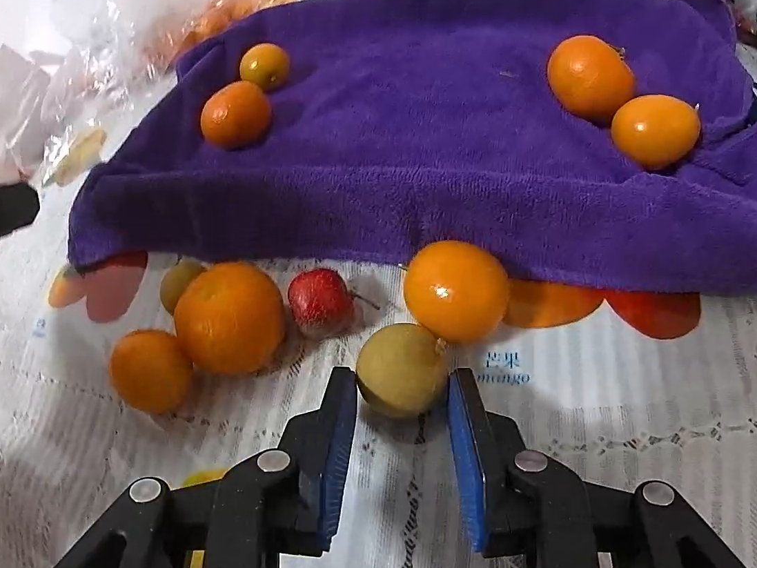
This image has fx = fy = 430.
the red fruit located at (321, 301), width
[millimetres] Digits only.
21
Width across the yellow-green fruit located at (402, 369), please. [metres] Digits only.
0.025
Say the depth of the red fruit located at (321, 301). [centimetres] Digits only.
13.5
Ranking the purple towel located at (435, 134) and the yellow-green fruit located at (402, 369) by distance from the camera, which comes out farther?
purple towel
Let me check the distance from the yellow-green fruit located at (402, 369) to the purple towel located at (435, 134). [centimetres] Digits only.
12.4
